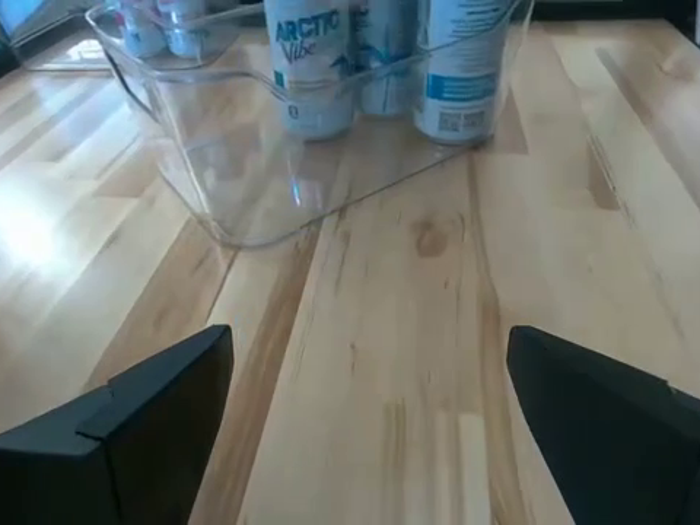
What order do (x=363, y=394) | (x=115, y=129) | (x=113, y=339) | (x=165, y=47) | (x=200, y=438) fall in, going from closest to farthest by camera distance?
(x=200, y=438) → (x=363, y=394) → (x=113, y=339) → (x=115, y=129) → (x=165, y=47)

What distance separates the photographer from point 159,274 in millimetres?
264

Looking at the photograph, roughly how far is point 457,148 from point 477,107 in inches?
1.27

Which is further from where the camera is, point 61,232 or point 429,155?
point 429,155

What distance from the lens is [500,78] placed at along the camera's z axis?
326 mm

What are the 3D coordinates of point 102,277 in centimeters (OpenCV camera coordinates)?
(-14.1, 0.9, 26.3)

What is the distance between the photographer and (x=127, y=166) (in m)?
0.356

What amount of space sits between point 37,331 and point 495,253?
0.247 m

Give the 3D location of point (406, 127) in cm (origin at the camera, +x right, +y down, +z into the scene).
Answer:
(4.3, -10.3, 36.3)

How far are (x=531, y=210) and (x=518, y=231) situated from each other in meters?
0.023

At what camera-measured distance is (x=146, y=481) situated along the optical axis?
6.8 centimetres

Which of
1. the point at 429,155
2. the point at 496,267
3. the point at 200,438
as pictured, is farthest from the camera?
the point at 429,155

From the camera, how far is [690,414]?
67 millimetres

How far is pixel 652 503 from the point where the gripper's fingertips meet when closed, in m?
0.058

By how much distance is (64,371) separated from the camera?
0.217 meters

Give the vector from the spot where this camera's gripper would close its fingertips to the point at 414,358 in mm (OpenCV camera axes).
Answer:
(23, 23, 106)

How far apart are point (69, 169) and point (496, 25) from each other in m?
0.322

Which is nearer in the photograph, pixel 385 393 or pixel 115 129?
pixel 385 393

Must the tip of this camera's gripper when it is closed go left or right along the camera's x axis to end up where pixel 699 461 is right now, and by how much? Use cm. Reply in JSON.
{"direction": "right", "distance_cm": 3.7}

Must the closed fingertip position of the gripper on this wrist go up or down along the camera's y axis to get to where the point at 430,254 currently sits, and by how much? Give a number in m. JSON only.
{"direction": "up", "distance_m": 0.025}

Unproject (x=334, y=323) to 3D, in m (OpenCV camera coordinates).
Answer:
(-0.008, 0.030, 0.232)

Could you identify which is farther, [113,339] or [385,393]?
[113,339]

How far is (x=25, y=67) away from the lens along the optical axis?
53.4 centimetres

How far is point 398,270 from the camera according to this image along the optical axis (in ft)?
0.846

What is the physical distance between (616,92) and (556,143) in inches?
4.39

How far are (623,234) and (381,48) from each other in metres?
0.202

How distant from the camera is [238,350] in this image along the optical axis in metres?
0.222
